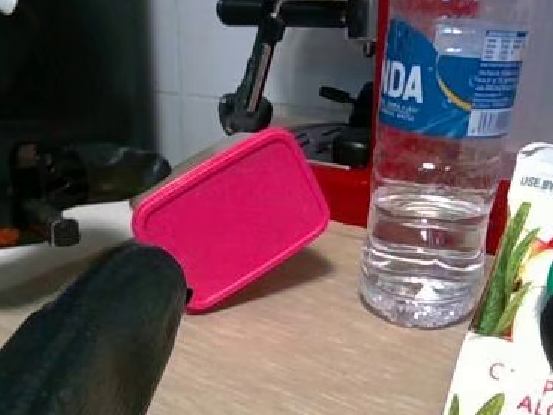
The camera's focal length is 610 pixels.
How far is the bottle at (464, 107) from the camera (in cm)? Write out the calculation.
Physical span ≈ 5.8 cm
Opposite edges: (380, 98), (510, 113)
Apparent span = √((510 − 380)² + (113 − 98)²) = 131 px
Distance = focal length × physical span ÷ apparent span = 610 × 5.8 ÷ 131 = 27.0 cm
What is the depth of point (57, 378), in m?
0.066
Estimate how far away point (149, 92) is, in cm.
71.2
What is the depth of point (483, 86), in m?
0.256
